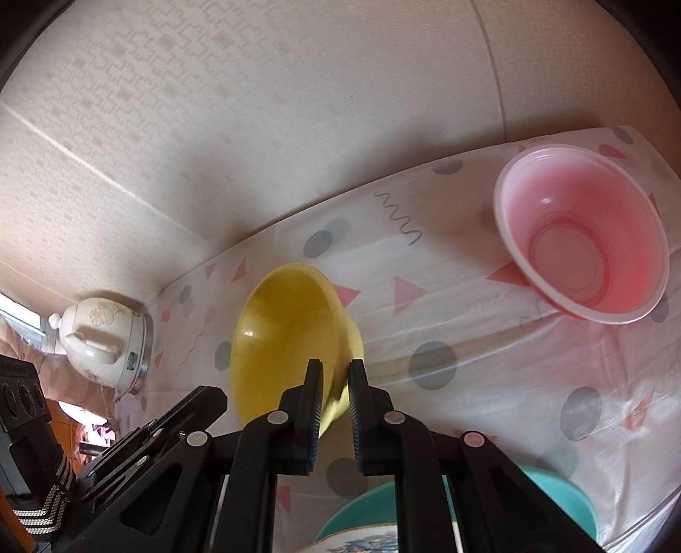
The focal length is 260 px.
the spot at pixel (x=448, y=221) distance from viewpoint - 7.1 in
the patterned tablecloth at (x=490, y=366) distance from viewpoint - 5.1 in
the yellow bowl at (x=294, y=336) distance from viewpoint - 7.2 in
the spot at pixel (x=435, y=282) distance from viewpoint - 6.7 in
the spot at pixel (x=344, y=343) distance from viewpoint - 4.7 in
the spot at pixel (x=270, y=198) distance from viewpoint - 10.7 in
